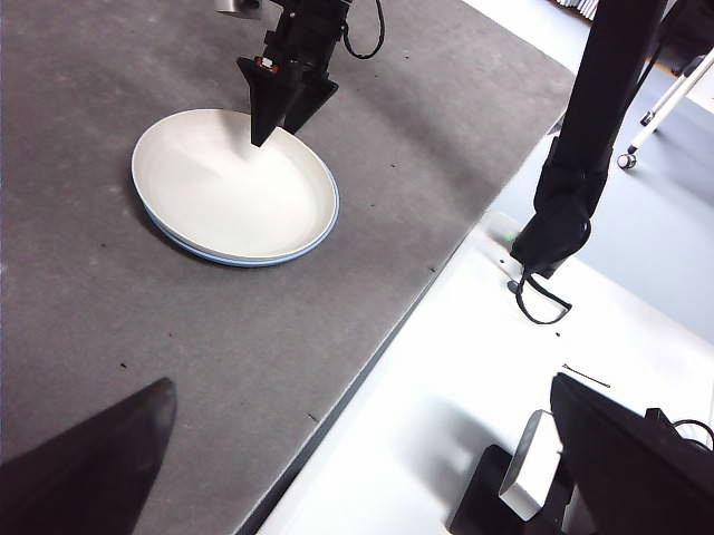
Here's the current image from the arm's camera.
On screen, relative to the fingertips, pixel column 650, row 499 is lower.
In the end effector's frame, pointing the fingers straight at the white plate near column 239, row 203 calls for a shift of 134 millimeters left and 52 millimeters down.
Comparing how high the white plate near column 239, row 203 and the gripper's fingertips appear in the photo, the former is higher.
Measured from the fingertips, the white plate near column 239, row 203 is 442 millimeters away.
